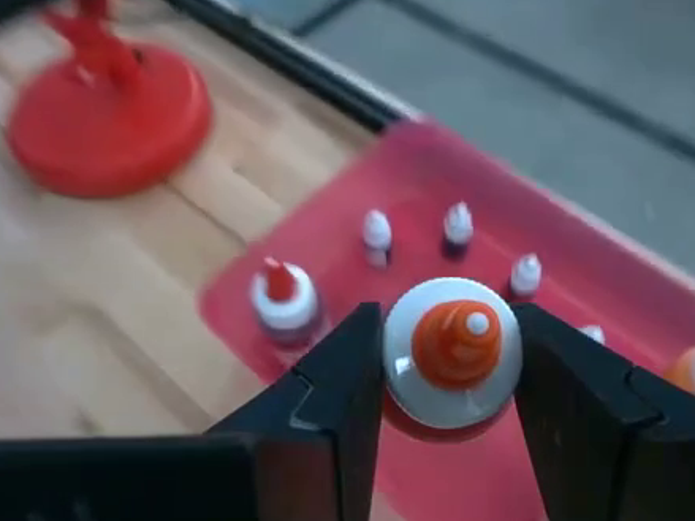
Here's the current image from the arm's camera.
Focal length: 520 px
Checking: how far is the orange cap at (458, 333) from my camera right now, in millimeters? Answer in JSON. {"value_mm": 85}
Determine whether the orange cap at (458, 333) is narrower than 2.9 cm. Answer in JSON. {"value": true}
